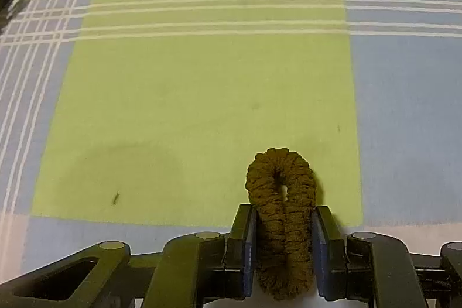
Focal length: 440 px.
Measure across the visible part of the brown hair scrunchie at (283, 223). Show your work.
True size ≈ 5.7 cm
Edge pixels: (276, 148), (294, 297)
Size in pixels = √((294 - 276)² + (297 - 148)²) = 150 px
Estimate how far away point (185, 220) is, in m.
0.175
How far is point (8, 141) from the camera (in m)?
0.192
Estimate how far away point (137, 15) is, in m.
0.229
